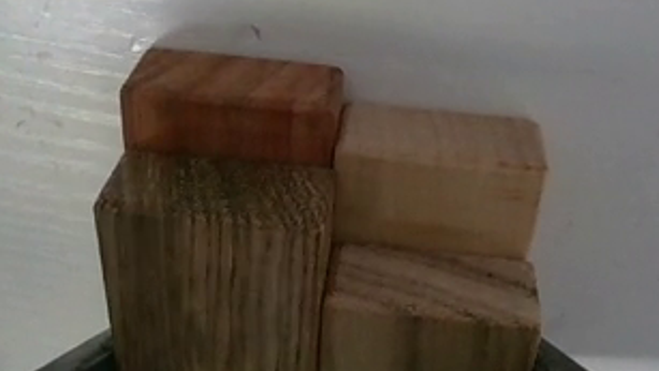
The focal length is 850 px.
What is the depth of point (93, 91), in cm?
13.1
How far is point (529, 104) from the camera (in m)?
0.13
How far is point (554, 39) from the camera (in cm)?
12.1
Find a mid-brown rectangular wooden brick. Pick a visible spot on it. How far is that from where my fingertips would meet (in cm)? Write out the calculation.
Where the fingertips would meet: at (321, 347), depth ≈ 14.9 cm
Mid-brown rectangular wooden brick: at (213, 245), depth ≈ 11.2 cm
Forward = object depth - fingertip depth = 11.2 - 14.9 = -3.7 cm
Right of the fingertips ≈ -1.3 cm
Down from the fingertips ≈ -1.8 cm
Distance = √(forward² + right² + down²) = √((-3.7)² + (-1.3)² + (-1.8)²) = 4.3 cm
